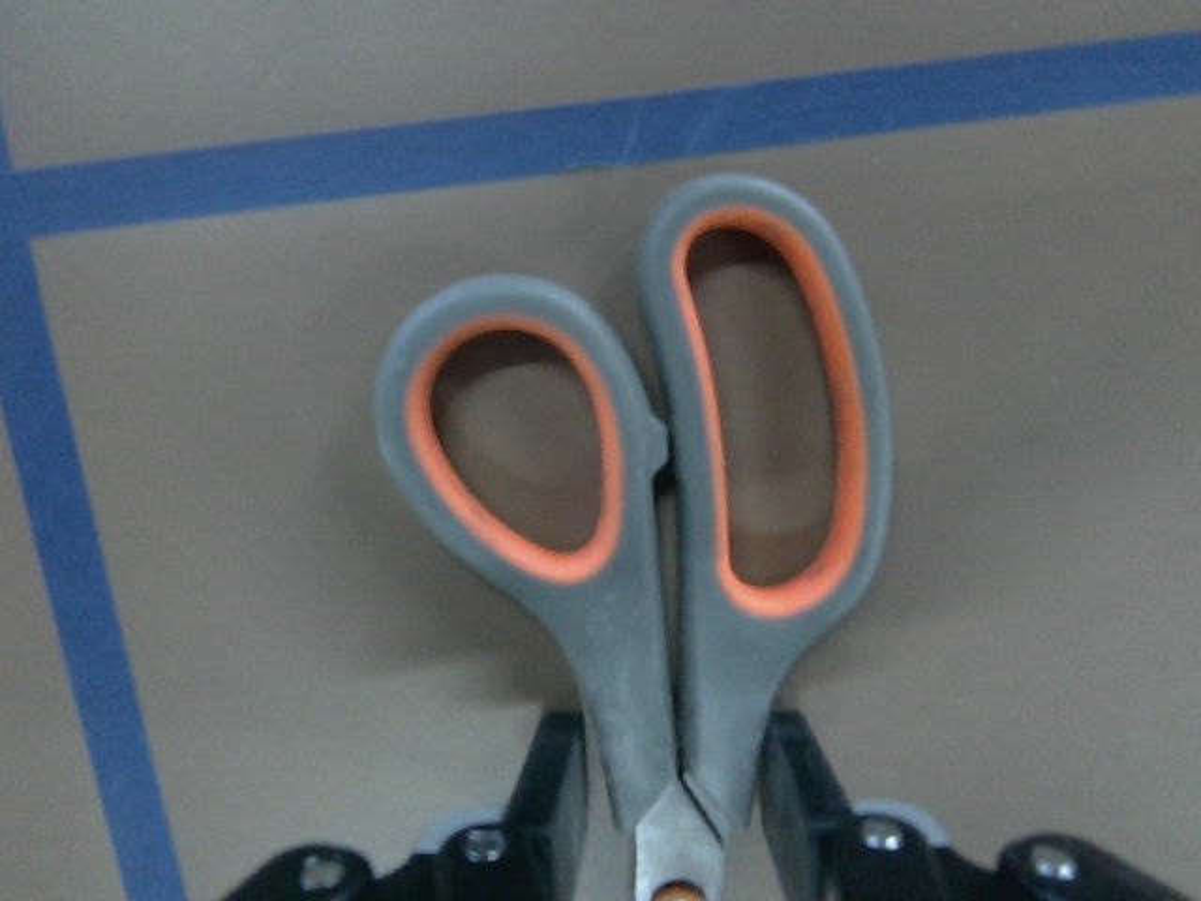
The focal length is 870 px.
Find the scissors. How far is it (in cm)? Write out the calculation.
Position in the image: (682, 768)
Endpoints: (538, 618), (888, 418)
Apparent size = √((888 - 538)² + (618 - 418)²) = 403 px
Real size ≈ 6.5 cm
Distance = focal length · real size / apparent size = 870 · 6.5 / 403 = 14.0 cm
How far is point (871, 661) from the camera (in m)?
0.153
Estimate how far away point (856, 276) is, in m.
0.143
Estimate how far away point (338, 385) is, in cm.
14.0
